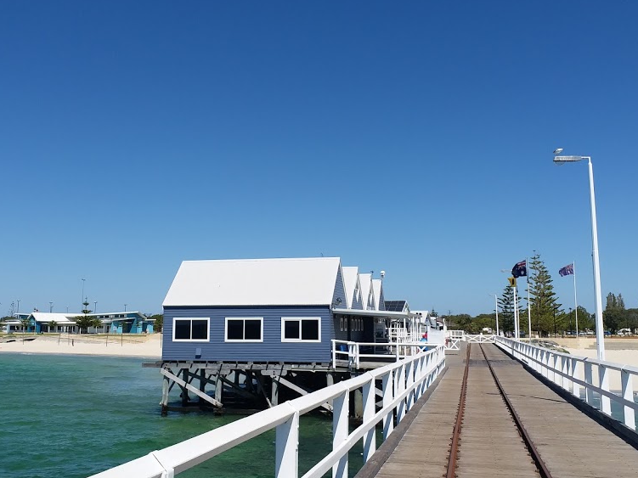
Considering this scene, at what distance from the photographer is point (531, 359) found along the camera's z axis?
96.3ft

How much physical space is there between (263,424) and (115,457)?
693 inches

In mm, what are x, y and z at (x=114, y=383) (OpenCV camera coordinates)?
(-14497, 10273, 45671)

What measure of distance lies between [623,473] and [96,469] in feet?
45.8

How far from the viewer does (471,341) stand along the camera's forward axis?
71131 mm

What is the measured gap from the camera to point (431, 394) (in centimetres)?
1898

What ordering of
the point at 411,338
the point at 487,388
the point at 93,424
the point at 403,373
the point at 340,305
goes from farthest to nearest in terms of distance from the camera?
the point at 411,338 > the point at 340,305 > the point at 93,424 > the point at 487,388 > the point at 403,373

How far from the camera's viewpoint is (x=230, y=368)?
28498 millimetres

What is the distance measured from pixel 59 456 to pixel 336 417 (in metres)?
16.4

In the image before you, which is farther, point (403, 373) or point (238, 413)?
point (238, 413)

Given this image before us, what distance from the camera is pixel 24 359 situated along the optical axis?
256ft

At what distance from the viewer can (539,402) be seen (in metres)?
17.5

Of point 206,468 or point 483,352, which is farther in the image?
point 483,352

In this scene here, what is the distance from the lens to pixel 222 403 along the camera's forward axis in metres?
29.8

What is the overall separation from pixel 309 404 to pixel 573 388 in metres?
16.0

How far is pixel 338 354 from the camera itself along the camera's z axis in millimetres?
29005

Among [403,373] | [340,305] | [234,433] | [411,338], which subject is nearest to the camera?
[234,433]

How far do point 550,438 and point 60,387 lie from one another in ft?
122

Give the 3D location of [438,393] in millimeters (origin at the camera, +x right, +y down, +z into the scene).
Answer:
(3486, 4544, 19436)

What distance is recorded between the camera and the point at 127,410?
30883mm

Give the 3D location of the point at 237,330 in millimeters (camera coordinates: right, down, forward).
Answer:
(-3648, 4121, 29066)

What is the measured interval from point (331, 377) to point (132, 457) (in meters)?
10.2
